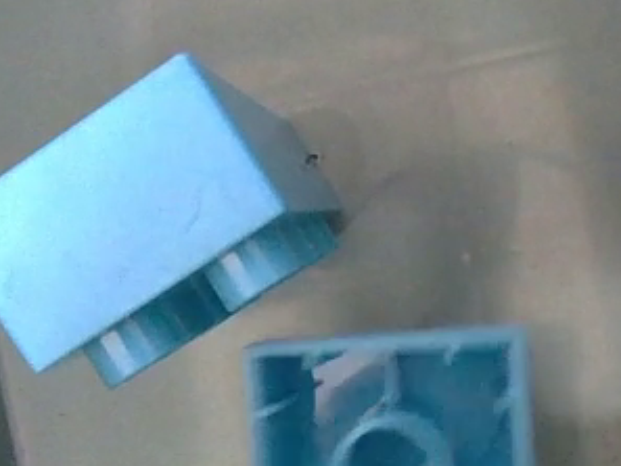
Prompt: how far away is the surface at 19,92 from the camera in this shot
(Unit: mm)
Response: 149 mm

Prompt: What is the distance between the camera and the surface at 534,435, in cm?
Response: 13.9 cm

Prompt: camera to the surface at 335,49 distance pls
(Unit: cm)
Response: 14.2 cm

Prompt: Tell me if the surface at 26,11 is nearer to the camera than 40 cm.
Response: yes

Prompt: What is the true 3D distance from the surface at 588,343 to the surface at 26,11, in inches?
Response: 4.5 in

